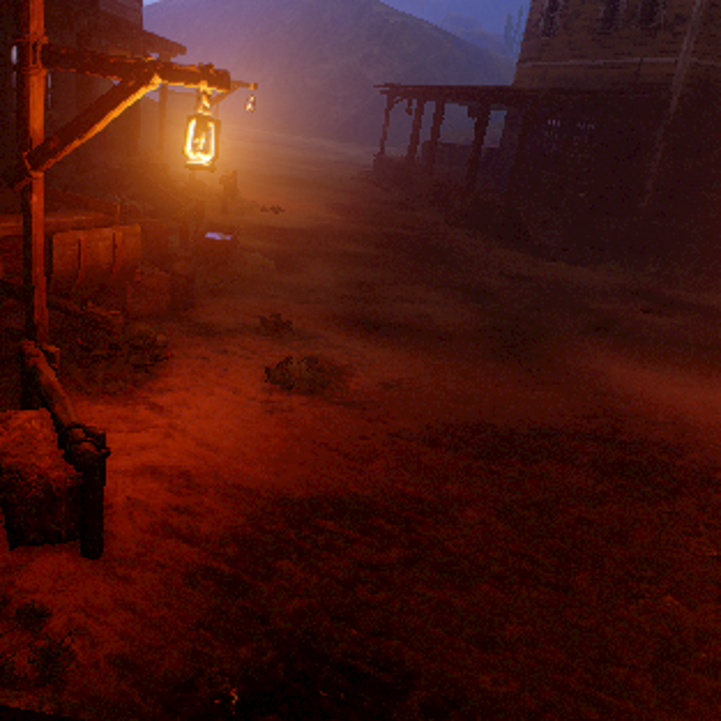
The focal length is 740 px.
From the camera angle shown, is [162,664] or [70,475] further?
[70,475]

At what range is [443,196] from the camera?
23.9 m

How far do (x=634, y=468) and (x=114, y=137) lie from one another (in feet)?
50.8

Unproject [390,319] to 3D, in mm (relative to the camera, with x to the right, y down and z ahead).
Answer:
(407, -615, 11355)

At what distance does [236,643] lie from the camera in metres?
4.19

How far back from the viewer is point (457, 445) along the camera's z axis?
24.0ft

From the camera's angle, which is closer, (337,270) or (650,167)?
(337,270)

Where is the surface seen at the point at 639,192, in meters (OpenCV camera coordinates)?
(7.39, -4.49, 20.73)

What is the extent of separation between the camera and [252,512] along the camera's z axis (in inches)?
219

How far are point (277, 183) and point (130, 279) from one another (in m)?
18.9

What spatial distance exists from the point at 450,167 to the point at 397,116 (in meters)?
30.9

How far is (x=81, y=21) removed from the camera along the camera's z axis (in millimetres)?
11988

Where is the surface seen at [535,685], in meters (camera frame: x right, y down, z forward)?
(1.00, 1.89, 4.31)

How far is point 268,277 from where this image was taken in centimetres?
1265

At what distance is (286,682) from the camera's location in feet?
13.1

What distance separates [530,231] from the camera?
62.8 ft

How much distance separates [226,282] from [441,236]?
984 cm

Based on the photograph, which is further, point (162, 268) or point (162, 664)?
point (162, 268)

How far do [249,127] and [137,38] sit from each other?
4268 centimetres

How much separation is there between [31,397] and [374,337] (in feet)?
16.8

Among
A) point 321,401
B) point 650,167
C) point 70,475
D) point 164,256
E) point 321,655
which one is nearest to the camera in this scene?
point 321,655

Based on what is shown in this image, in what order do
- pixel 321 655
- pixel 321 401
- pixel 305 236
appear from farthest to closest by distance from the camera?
pixel 305 236
pixel 321 401
pixel 321 655

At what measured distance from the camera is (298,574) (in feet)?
16.1
